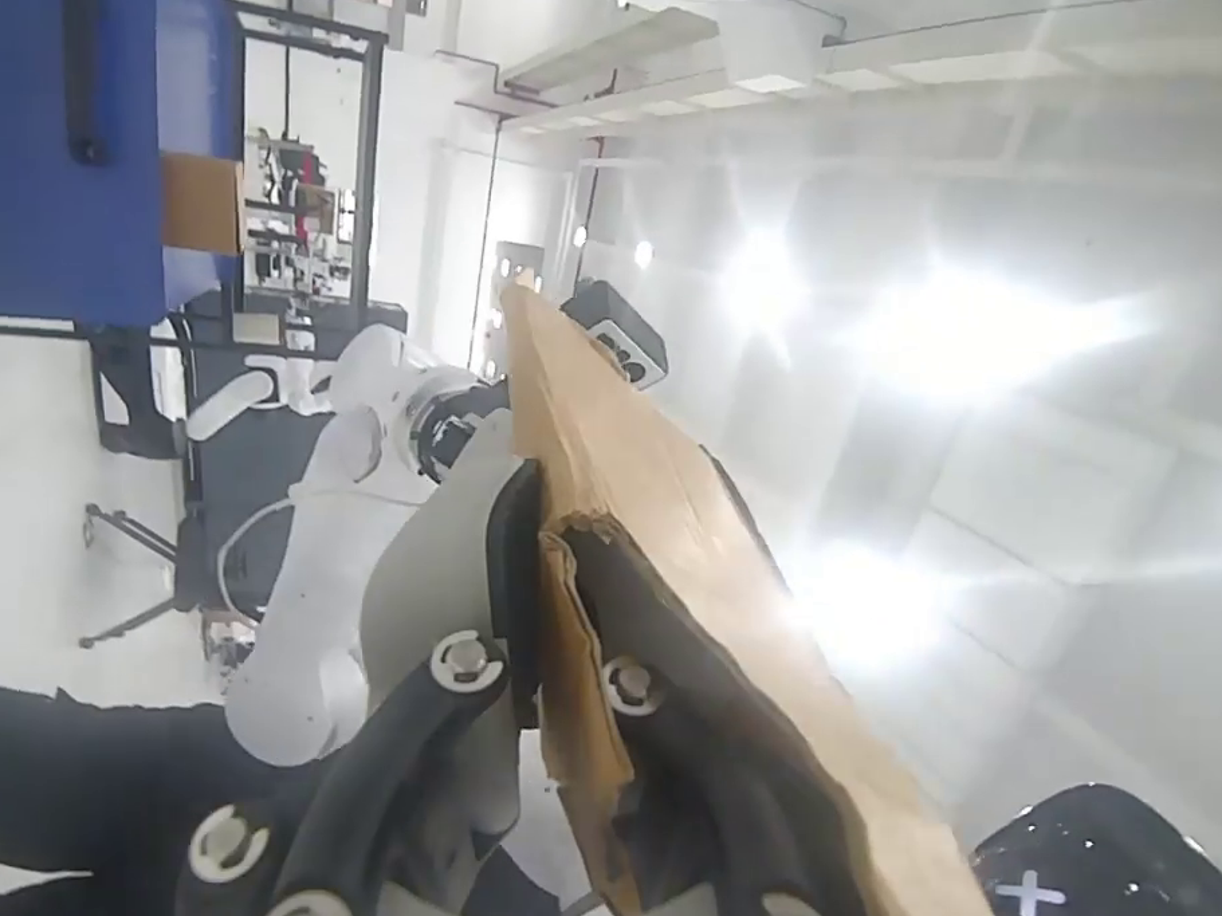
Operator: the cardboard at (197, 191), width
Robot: approximately 7.0 centimetres
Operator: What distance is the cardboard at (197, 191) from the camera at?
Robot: approximately 57.9 centimetres
